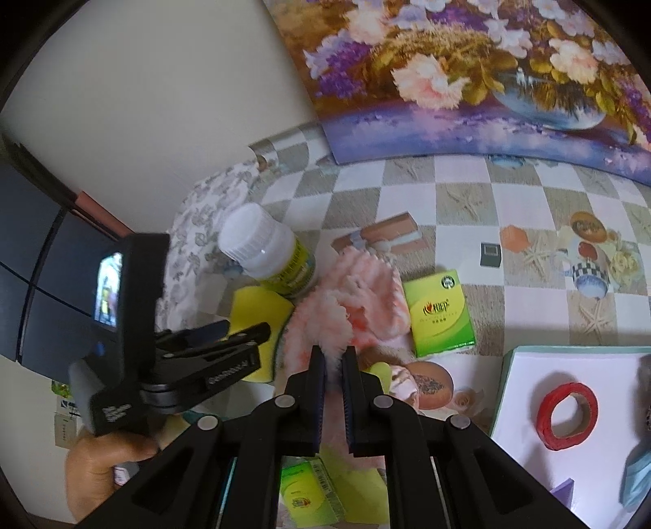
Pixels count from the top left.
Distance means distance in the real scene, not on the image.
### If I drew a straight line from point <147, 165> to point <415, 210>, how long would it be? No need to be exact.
800 millimetres

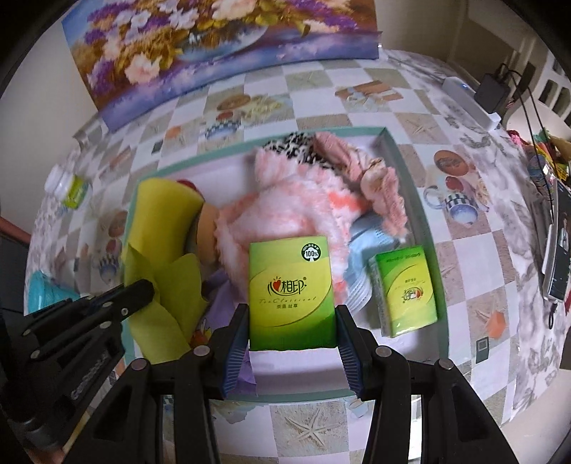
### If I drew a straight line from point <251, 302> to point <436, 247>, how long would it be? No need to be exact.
176 millimetres

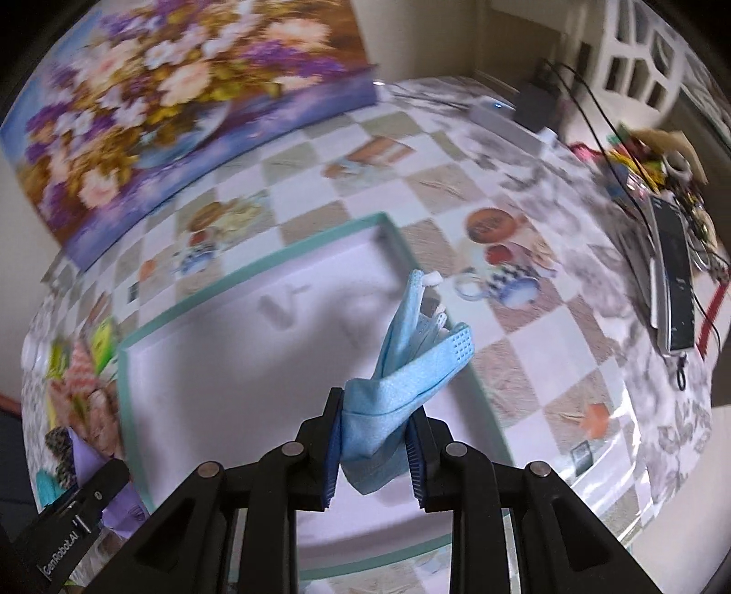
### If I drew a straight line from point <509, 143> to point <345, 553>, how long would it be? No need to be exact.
454 millimetres

